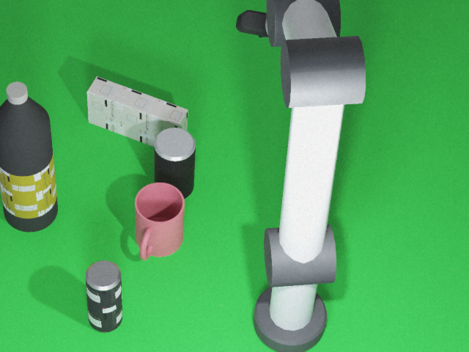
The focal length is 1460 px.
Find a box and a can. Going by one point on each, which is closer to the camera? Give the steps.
Box: pixel (132, 111), depth ≈ 241.0 cm
Can: pixel (104, 295), depth ≈ 215.9 cm
Compare the depths: 215.9 < 241.0
Closer: can
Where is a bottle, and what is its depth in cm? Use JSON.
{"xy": [26, 162], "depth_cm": 219.9}
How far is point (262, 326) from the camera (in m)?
2.232
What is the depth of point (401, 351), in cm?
225.8
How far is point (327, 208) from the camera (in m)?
2.010
